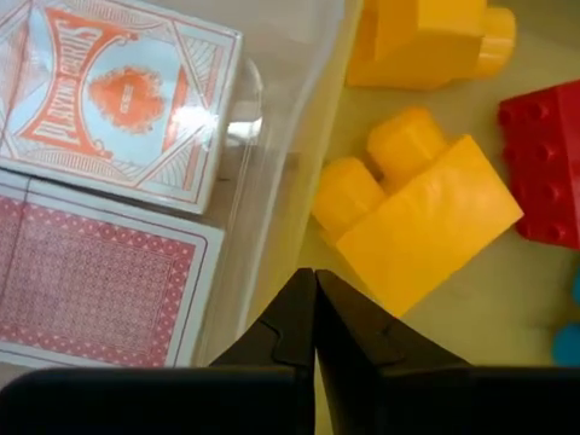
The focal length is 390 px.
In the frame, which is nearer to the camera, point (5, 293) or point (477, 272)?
point (5, 293)

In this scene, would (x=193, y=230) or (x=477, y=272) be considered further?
(x=477, y=272)

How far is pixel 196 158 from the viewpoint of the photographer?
0.451 ft

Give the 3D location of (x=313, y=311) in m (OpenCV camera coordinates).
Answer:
(0.005, 0.019, 0.079)

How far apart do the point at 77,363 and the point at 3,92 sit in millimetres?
96

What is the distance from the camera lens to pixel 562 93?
14.2 cm

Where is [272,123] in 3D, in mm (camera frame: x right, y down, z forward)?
(-7, -38, 160)

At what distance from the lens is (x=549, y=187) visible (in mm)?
151

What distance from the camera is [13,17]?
122 millimetres

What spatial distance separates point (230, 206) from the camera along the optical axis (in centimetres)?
16.2

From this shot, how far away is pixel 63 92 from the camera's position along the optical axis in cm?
12.7

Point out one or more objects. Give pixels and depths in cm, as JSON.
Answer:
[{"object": "yellow block", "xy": [423, 218], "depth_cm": 13.8}]

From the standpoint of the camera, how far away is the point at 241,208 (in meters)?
0.163

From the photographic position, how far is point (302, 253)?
6.63 inches

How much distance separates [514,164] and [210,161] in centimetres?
12.7

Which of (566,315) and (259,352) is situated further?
(566,315)

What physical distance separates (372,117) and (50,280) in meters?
0.139

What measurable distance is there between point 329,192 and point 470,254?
55mm
